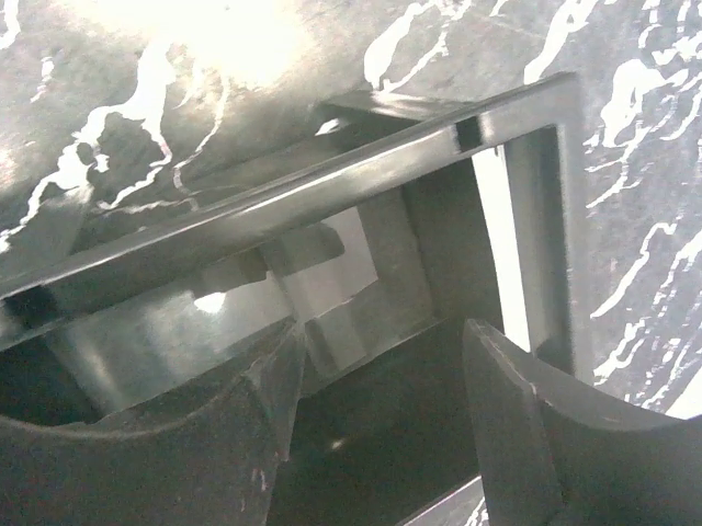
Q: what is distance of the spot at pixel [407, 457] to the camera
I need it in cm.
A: ~16.5 cm.
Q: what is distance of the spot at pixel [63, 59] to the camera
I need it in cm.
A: ~13.8 cm.
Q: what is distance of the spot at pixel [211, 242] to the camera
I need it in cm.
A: ~9.1 cm.
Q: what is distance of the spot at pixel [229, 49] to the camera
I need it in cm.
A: ~15.2 cm.
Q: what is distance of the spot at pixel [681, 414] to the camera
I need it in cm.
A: ~35.3 cm.
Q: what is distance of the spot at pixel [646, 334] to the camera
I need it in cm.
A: ~29.5 cm.
